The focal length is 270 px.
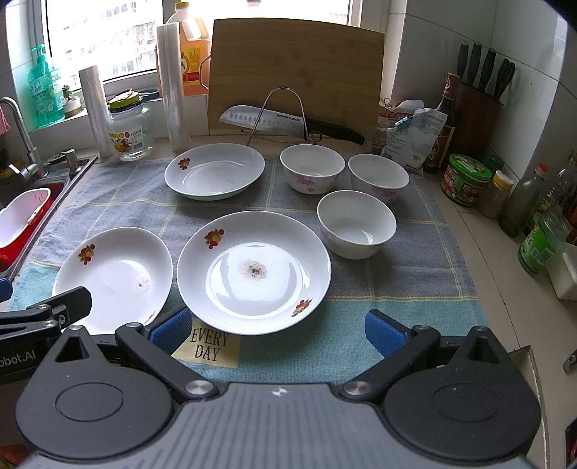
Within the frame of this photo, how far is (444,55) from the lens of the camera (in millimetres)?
408

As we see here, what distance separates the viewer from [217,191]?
1.428ft

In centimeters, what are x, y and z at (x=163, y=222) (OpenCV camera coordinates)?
(-18.1, -4.0, 39.0)

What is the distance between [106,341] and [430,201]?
0.53 metres

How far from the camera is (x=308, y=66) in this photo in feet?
1.43

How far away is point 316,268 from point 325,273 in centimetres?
1.9

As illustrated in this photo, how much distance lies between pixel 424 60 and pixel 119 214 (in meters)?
0.71

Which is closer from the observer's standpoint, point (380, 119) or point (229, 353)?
point (229, 353)

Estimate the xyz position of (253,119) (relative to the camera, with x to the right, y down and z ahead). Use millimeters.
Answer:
(-52, -255, 487)

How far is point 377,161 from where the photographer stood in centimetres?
44.8

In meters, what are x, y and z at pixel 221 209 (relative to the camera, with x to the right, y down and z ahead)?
(-0.091, -0.061, 0.411)

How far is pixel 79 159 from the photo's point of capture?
0.54 metres

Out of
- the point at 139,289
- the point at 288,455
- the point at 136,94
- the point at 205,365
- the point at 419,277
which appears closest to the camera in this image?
the point at 288,455

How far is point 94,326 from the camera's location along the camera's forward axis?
0.26m

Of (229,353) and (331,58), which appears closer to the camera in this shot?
(229,353)

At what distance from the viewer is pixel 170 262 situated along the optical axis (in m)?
0.30

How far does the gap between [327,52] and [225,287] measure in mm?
470

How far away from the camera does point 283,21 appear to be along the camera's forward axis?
386 mm

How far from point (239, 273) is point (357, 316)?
0.496 ft

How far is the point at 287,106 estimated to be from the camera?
472 millimetres

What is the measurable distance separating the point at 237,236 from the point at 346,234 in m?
0.15

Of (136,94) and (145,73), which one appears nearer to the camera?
(136,94)

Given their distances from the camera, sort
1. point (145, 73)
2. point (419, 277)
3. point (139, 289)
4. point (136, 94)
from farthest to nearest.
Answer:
point (145, 73)
point (136, 94)
point (419, 277)
point (139, 289)
